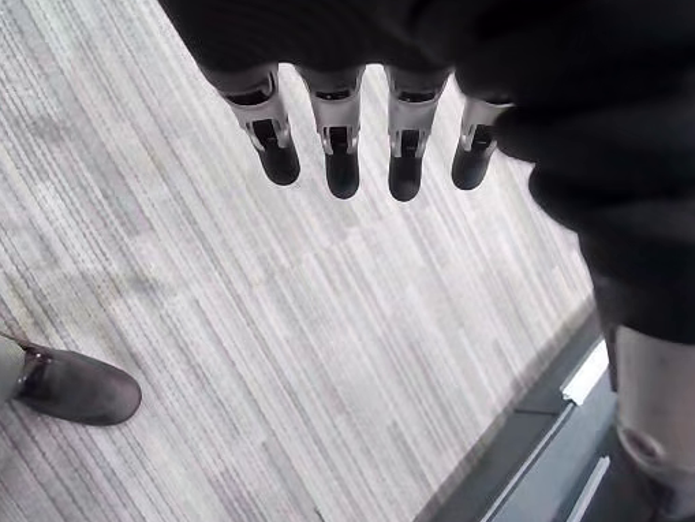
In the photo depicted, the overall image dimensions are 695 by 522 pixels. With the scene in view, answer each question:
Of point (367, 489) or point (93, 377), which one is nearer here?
point (93, 377)

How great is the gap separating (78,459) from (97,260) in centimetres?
21.9

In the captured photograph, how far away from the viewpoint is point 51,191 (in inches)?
20.29

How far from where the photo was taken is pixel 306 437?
1.873 ft

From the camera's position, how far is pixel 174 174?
0.581m

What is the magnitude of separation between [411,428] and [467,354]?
0.176m

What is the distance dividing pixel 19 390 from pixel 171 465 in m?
0.177

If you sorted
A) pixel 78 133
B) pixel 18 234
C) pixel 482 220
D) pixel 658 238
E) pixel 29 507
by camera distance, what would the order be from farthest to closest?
1. pixel 482 220
2. pixel 78 133
3. pixel 18 234
4. pixel 29 507
5. pixel 658 238

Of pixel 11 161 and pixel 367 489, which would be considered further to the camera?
pixel 367 489

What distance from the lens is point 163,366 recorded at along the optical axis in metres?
0.520

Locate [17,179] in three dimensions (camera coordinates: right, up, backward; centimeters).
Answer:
(-35.9, 8.7, -50.3)

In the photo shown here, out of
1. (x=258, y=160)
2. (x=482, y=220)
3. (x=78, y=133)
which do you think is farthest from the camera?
(x=482, y=220)

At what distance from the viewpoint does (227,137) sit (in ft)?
2.044

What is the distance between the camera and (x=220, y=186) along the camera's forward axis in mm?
604

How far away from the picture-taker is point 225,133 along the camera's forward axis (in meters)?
0.623

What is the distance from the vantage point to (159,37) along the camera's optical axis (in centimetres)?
60.7

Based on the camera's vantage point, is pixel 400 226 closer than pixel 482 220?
Yes

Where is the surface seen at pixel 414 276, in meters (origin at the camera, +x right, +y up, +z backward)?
(0.120, -0.028, -0.723)

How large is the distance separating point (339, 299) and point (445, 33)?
59.2 centimetres

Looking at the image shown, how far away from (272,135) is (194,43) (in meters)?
0.057

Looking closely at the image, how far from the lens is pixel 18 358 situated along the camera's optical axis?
39.3 cm

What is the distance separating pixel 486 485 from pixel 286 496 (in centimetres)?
29.7

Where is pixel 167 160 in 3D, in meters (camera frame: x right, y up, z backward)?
(-0.230, 0.128, -0.579)
